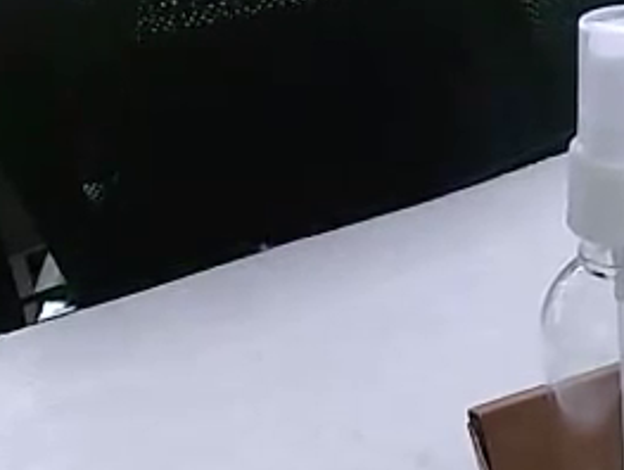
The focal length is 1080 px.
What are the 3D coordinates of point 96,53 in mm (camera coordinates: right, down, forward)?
(-124, -104, 637)

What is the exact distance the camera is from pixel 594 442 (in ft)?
0.825

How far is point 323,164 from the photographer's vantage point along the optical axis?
2.329 ft

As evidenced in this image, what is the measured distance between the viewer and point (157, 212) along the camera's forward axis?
2.316ft

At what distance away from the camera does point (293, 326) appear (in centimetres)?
45.4

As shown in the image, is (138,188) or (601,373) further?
(138,188)

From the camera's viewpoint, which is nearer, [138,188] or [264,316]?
[264,316]

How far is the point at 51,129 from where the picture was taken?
0.661m

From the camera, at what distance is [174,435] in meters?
0.407

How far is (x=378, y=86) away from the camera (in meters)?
0.685

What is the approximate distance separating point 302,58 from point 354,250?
0.206 m

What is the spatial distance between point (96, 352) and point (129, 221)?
0.817 ft

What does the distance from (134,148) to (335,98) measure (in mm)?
129

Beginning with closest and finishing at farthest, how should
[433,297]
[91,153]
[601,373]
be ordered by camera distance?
1. [601,373]
2. [433,297]
3. [91,153]

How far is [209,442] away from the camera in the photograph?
40.0cm

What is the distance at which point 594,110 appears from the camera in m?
0.209

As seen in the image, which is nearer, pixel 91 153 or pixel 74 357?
pixel 74 357

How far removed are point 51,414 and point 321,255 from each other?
0.139m

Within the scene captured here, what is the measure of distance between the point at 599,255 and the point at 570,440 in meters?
0.058

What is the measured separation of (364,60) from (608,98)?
0.476m

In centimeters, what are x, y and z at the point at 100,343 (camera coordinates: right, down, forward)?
(-9.1, 4.7, 47.1)

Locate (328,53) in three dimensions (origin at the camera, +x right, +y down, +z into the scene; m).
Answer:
(0.010, -0.110, 0.666)

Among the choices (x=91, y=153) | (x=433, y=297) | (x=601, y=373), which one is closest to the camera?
(x=601, y=373)
